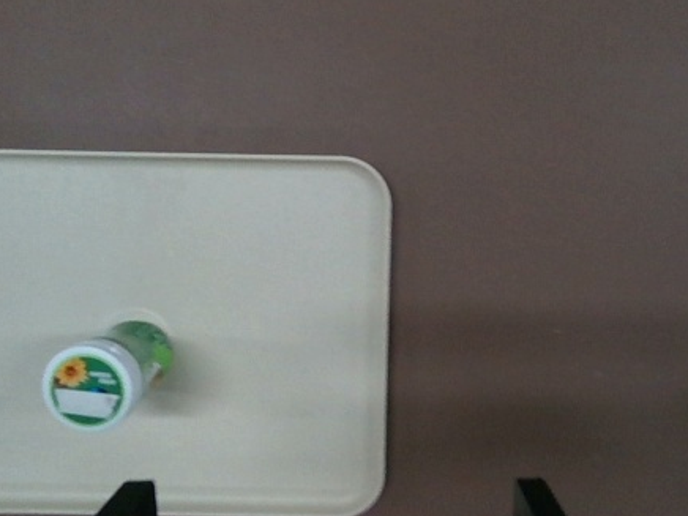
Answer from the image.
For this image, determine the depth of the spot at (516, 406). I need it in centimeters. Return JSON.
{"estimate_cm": 44.9}
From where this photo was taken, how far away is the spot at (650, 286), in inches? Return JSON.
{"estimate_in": 17.2}
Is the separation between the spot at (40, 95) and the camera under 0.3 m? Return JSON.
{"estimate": false}
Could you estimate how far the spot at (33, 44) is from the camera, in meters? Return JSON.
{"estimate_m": 0.434}
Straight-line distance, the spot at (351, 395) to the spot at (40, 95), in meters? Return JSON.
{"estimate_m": 0.306}
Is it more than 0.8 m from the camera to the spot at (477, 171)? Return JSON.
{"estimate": false}
